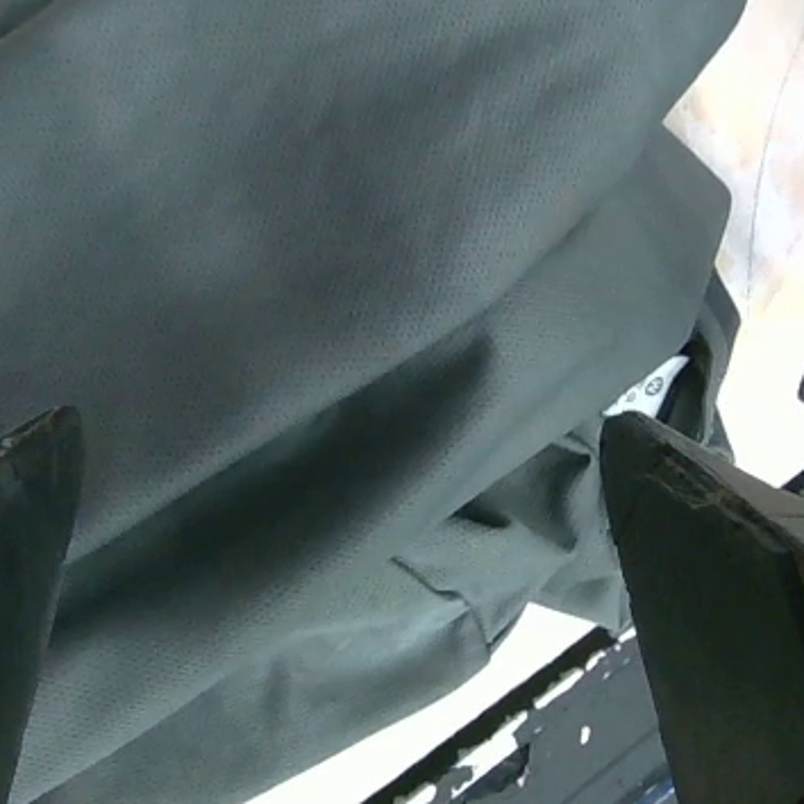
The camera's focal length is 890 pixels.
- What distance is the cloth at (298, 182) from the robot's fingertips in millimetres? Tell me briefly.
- approx 60 mm
